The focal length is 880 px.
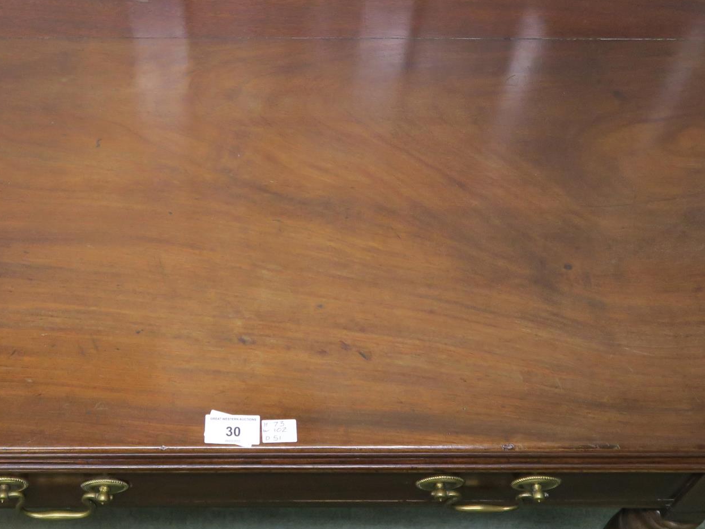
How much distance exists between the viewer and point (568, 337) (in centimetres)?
79

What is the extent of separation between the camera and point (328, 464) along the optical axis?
74 centimetres

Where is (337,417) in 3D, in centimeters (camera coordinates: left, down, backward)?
(1, 13, -73)

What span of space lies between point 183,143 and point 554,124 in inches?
14.7

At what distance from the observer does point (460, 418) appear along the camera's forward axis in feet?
2.44

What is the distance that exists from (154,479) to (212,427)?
16 cm

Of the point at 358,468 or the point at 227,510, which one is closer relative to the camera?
the point at 358,468

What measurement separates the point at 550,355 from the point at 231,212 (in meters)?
0.32

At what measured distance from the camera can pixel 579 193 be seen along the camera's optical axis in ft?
2.88

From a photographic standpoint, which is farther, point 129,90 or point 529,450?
point 129,90

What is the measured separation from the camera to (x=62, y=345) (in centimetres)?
74

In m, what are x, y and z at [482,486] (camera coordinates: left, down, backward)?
(-0.12, 0.22, -0.87)

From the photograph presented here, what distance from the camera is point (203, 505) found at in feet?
3.00

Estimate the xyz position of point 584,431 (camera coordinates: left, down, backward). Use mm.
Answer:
(-189, 138, -747)

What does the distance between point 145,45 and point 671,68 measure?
0.55 meters

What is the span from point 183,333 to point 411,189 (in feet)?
0.87

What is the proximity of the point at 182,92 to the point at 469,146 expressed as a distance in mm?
298

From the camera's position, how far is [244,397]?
731 millimetres

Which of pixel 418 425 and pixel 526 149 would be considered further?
pixel 526 149

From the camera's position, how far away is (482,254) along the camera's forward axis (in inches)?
32.7

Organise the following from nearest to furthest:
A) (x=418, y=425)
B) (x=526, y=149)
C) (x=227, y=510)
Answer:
(x=418, y=425)
(x=526, y=149)
(x=227, y=510)

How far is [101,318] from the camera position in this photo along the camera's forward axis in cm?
76

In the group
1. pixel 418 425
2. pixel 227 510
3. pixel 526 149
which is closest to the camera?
pixel 418 425
